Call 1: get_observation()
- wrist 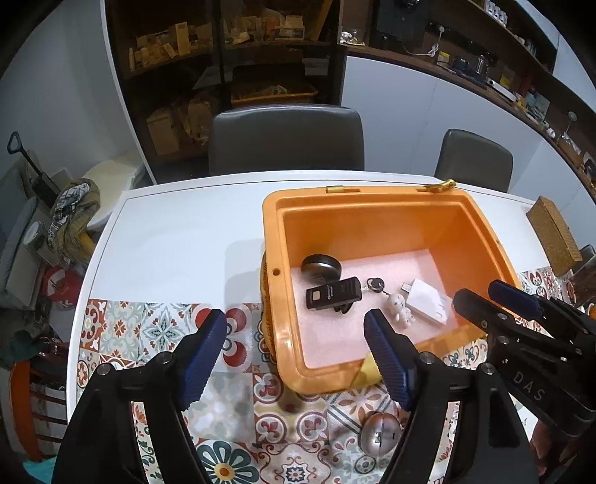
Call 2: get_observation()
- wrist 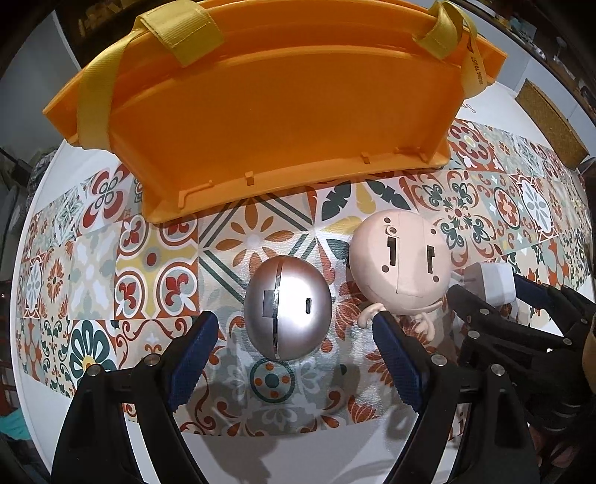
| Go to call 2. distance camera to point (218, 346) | 14.3 cm |
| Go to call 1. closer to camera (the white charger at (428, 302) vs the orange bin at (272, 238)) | the orange bin |
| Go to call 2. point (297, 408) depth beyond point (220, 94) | 3.8 cm |
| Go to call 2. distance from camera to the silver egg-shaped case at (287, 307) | 12.2 cm |
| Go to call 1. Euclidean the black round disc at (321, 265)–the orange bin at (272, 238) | 10.1 cm |
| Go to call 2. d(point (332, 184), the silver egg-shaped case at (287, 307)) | 11.2 cm |
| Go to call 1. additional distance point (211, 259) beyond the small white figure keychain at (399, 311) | 8.0 cm |
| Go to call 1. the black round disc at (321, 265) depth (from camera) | 28.4 cm |
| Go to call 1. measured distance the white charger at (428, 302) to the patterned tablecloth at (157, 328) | 40.9 cm |
